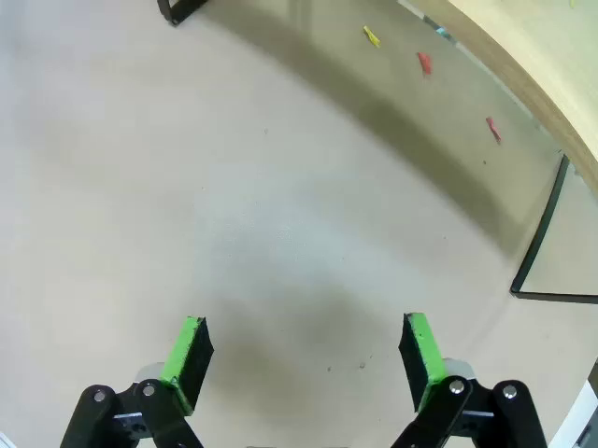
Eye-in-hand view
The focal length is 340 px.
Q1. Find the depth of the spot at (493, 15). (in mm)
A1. About 100 mm from the camera.

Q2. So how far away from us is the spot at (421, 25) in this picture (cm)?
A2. The spot at (421, 25) sits about 27.9 cm away.

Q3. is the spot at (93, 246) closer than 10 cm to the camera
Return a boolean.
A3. False

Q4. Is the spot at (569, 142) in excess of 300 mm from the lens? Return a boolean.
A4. False

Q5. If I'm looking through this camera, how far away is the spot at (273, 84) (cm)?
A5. That's 25.4 cm.

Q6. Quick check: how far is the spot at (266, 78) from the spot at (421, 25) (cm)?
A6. Looks like 17.2 cm.

